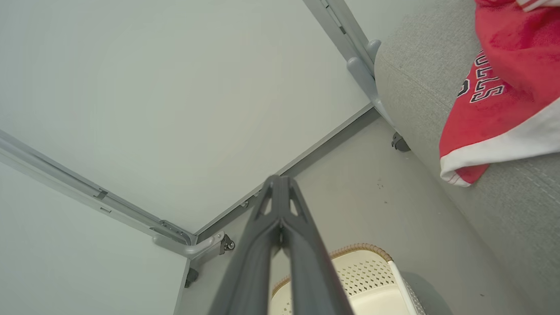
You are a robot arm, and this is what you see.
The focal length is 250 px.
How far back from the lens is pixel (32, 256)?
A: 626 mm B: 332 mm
A: 626 mm

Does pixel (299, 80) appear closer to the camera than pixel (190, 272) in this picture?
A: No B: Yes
B: Yes

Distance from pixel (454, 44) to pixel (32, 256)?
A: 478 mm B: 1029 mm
B: 1029 mm

